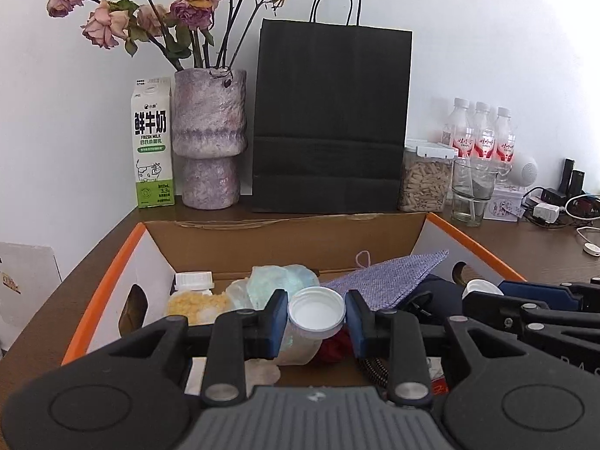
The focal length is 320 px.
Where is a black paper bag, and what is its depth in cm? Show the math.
Location: (331, 118)
Opposite edges: (254, 114), (406, 125)
Size in pixels = √((406 − 254)² + (125 − 114)²) = 152 px
True size ≈ 25.0 cm
Depth = focal length × true size ÷ size in pixels = 320 × 25.0 ÷ 152 = 52.6 cm
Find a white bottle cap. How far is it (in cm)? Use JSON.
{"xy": [316, 313], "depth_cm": 13.4}
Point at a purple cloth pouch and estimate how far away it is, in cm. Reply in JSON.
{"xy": [389, 276], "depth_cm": 24.4}
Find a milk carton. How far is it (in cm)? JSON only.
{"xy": [153, 155], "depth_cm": 50.9}
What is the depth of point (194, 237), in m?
0.318
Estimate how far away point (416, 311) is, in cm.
23.3
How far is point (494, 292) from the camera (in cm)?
17.6
